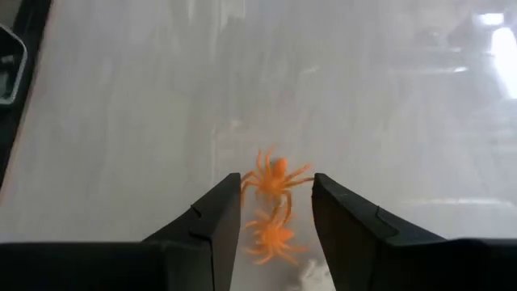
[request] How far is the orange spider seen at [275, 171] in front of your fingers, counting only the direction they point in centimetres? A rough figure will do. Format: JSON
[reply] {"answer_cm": 4}
